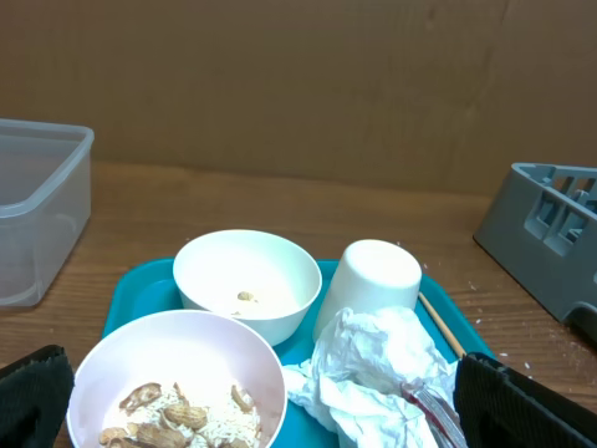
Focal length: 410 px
> Tell me the distance between the camera and the spot at (171, 238). Report lengths in inches. Just the number.
16.9
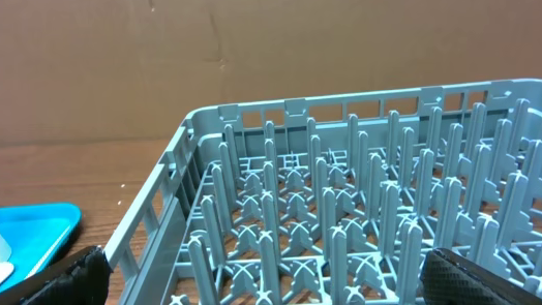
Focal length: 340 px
> Tell me the distance between the camera and the spot at (511, 193). Report lengths in inches. Just the number.
10.0
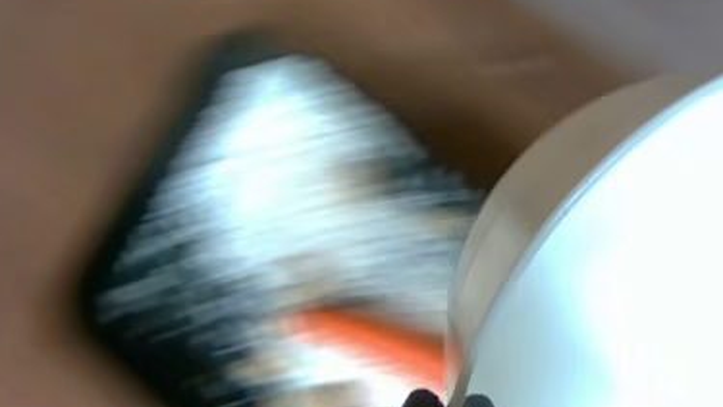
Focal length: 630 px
> Tell me the distance between the camera and the spot at (457, 161). Report lengths in inches. Just the number.
12.0
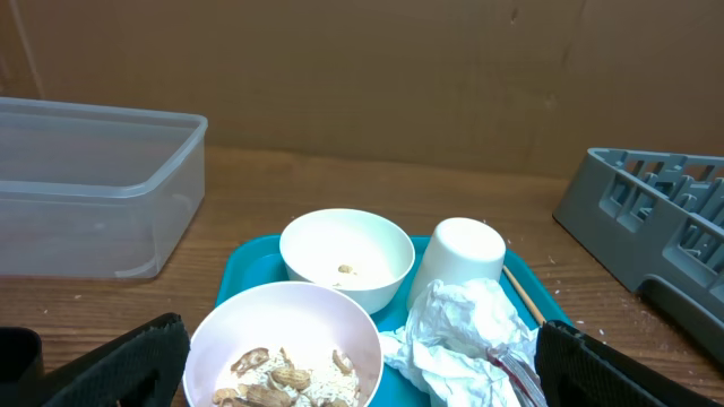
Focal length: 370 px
> Tell me the distance between the camera and the spot at (199, 50). Report lengths in inches. Just the number.
20.3
